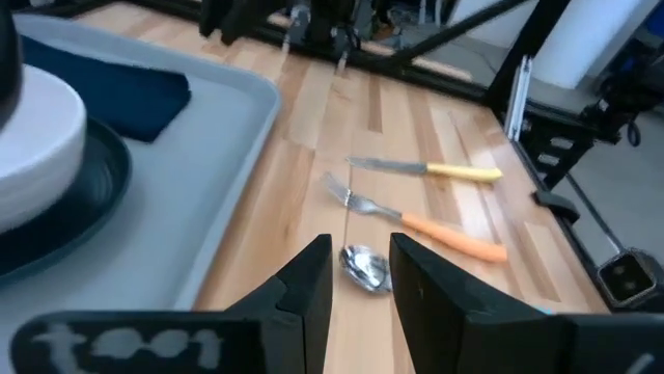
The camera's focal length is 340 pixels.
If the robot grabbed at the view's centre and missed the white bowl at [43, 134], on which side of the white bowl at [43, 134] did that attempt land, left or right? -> Right
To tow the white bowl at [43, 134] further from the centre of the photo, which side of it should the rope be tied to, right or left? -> Left
